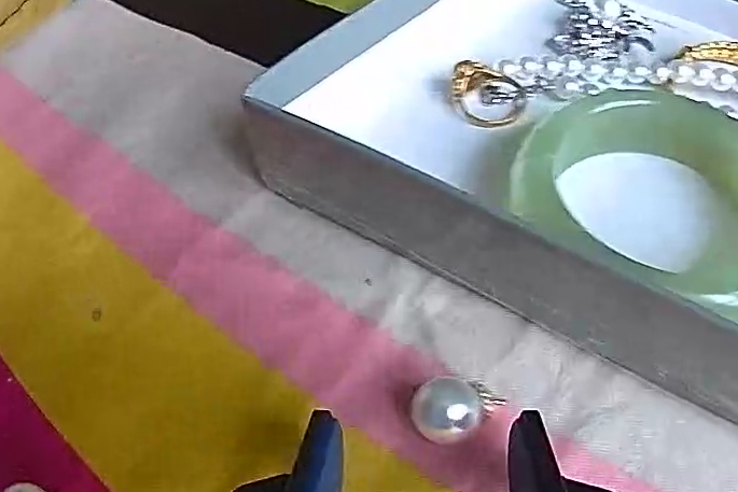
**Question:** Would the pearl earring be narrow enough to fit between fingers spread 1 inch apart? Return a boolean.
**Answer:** true

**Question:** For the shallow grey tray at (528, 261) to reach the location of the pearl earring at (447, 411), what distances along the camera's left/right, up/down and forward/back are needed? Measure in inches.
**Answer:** 0.6 to the left, 1.1 down and 0.3 back

